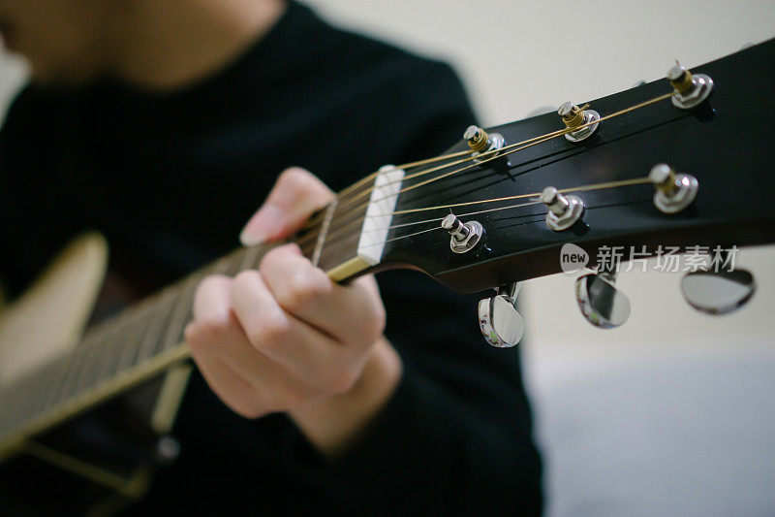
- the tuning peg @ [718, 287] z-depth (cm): 21.4
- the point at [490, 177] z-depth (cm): 28.1
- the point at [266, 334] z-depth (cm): 30.8
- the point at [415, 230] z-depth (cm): 29.2
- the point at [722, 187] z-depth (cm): 22.0
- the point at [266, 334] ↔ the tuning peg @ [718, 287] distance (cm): 18.9
